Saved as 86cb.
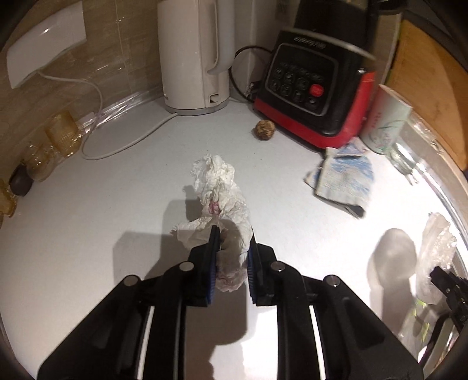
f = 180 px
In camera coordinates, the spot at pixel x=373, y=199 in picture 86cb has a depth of 0.223 metres.
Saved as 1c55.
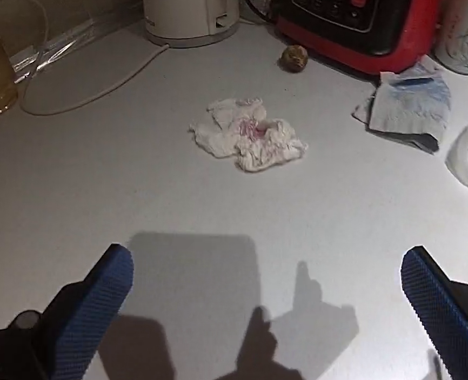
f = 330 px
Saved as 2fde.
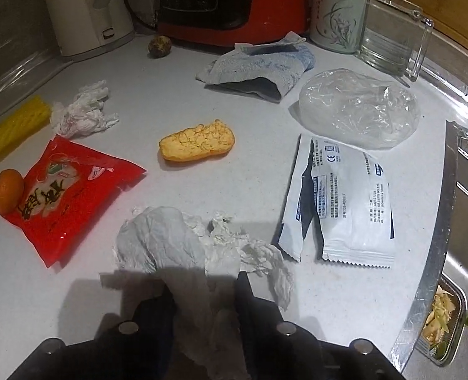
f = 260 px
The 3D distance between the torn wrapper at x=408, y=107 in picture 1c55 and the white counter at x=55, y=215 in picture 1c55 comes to 0.371 metres.
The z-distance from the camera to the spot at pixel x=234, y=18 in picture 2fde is 0.268 metres.
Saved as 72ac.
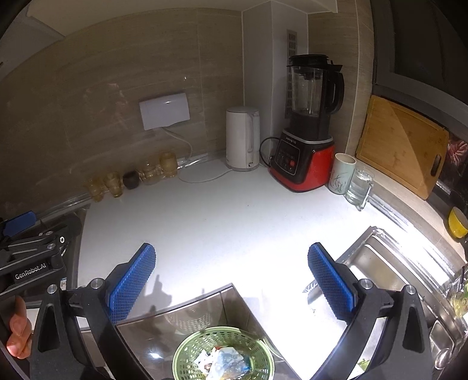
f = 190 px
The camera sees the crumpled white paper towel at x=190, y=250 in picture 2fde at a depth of 0.105 metres.
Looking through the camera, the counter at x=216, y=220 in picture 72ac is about 0.552 metres away.
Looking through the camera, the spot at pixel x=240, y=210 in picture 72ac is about 0.586 metres away.
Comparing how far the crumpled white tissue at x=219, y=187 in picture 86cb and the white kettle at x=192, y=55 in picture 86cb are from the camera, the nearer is the crumpled white tissue.
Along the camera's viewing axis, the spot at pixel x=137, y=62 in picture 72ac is 0.506 metres out.
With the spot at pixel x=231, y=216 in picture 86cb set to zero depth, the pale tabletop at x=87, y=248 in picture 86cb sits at 0.045 metres.
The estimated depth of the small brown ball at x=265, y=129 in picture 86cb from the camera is 0.274 metres.
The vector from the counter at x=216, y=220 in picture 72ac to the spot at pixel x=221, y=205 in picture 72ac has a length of 0.070 metres.
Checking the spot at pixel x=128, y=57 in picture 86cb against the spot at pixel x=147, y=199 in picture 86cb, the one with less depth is the spot at pixel x=147, y=199 in picture 86cb.
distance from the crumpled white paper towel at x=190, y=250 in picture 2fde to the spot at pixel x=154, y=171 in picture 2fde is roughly 0.091 metres
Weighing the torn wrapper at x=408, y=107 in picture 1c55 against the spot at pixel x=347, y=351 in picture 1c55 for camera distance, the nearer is the spot at pixel x=347, y=351 in picture 1c55.
